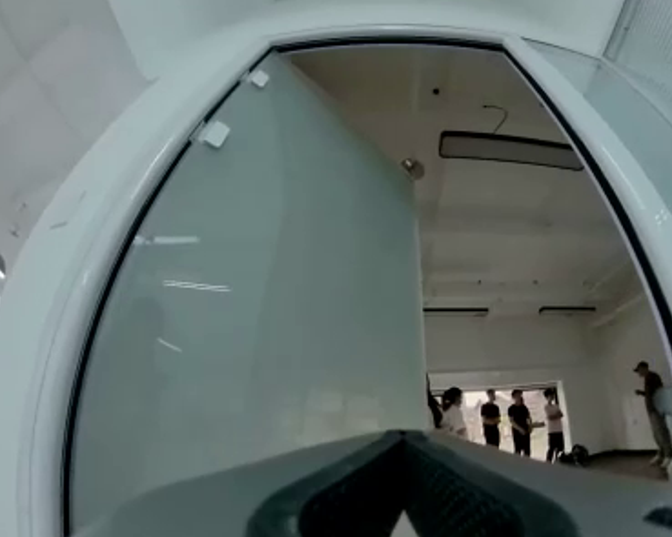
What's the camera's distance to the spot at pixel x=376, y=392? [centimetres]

75.7cm.

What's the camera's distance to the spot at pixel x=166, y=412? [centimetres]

40.8cm.

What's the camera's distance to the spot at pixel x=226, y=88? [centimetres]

70.0cm.

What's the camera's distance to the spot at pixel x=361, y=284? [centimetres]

87.8cm.

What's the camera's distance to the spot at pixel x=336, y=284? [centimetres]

80.1cm.

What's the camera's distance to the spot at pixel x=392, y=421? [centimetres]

75.4cm.

